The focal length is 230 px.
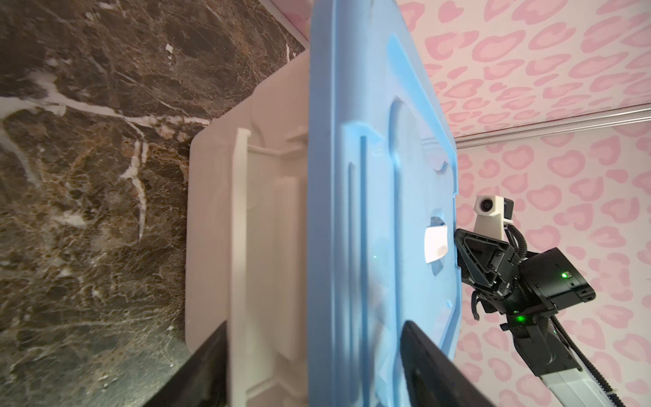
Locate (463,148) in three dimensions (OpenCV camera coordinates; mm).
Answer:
(503, -174, 783)

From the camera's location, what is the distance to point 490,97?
542 mm

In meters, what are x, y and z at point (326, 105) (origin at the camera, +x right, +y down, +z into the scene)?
(0.003, -0.031, 0.078)

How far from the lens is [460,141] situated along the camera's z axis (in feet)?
2.529

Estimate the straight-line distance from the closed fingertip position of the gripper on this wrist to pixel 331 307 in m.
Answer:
0.031

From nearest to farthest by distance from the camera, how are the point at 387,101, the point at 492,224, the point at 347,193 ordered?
the point at 347,193 → the point at 387,101 → the point at 492,224

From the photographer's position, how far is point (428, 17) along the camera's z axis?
34.3 cm

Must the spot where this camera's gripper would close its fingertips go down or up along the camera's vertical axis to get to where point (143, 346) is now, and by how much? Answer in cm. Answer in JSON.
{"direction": "down", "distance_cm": 5.3}

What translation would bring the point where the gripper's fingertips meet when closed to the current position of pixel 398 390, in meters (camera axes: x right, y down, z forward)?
(0.039, 0.031, 0.012)

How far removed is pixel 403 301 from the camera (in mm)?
118

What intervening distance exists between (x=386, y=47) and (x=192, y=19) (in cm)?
21.1

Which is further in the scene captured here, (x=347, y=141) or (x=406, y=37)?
(x=406, y=37)

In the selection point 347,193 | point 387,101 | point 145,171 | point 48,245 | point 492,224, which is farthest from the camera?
point 492,224

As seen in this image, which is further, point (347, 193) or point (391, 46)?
point (391, 46)

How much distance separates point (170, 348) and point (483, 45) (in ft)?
1.928

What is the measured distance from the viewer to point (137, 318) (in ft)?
0.567

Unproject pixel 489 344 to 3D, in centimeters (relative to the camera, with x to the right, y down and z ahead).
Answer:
(54.5, 41.6, 71.8)

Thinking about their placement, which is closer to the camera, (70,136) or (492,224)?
(70,136)

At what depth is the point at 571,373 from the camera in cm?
31.3

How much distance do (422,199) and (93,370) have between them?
0.812 feet

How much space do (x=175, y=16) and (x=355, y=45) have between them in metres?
0.210

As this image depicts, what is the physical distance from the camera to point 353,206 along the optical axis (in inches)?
3.07

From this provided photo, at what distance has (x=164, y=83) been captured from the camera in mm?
193

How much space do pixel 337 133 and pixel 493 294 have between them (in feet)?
1.270

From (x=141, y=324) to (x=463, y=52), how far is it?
57.2 cm

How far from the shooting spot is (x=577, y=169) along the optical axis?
624 mm

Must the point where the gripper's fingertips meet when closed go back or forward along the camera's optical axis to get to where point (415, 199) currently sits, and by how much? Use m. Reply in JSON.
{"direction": "forward", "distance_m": 0.044}
